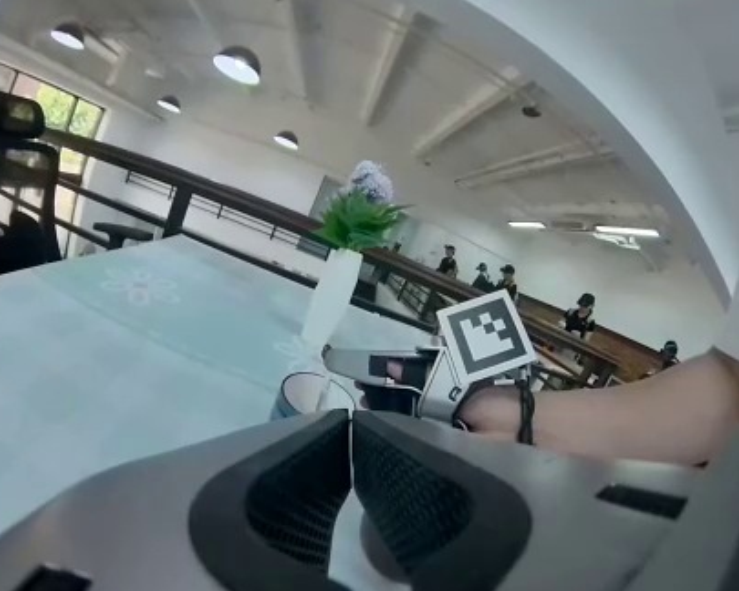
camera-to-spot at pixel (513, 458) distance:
0.072 meters.
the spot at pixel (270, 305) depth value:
0.657 meters.
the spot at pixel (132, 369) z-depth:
0.266 meters.
